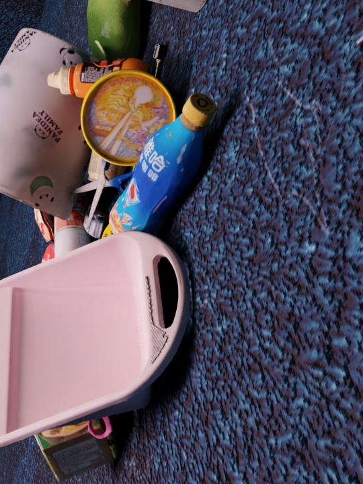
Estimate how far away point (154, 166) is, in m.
0.656
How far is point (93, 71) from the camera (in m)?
0.865
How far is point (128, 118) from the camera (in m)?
0.750
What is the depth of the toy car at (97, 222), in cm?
106.1
